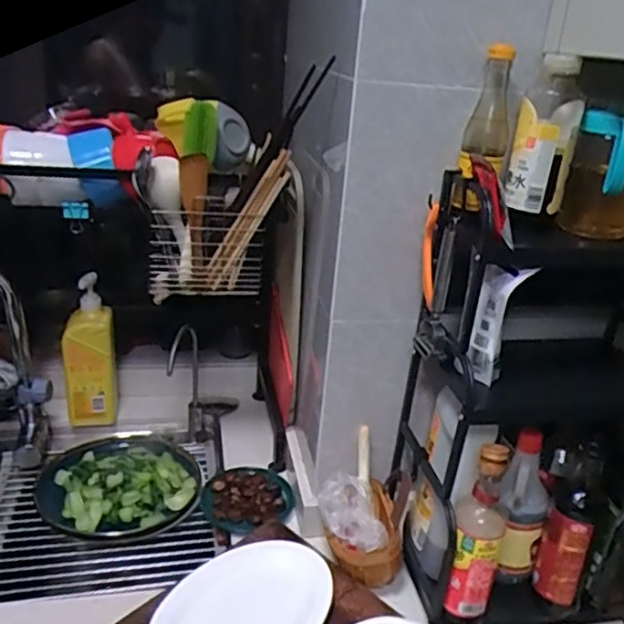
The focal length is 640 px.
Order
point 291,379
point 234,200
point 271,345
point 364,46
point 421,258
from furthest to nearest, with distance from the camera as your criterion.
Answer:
point 271,345 → point 291,379 → point 234,200 → point 421,258 → point 364,46

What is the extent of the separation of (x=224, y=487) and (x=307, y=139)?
0.586 meters

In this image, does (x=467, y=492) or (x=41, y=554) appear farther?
(x=41, y=554)

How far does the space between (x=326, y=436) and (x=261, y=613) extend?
0.859ft

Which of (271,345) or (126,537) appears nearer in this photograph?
(126,537)

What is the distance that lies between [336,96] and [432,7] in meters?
0.215

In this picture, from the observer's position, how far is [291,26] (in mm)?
1217

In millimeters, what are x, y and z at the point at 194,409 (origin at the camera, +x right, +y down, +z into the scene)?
(-230, 191, 1248)

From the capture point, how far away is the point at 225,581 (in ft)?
2.745

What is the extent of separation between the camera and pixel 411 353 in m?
0.910

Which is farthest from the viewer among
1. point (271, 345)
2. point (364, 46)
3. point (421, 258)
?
point (271, 345)

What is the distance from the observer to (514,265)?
70.1cm

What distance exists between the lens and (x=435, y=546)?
0.854 m

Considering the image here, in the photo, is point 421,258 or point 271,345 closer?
point 421,258

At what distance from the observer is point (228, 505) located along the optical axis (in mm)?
1014

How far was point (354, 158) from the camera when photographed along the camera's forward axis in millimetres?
783

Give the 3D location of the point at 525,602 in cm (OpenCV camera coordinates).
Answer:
(28.1, 38.3, 83.9)

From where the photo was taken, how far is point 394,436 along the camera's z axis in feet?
3.109

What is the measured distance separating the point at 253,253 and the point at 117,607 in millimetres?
512

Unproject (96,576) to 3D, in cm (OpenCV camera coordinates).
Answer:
(-31.8, 38.9, 93.7)

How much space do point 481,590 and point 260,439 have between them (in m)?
0.591

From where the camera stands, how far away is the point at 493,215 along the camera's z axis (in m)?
0.686

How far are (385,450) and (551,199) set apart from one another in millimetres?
433
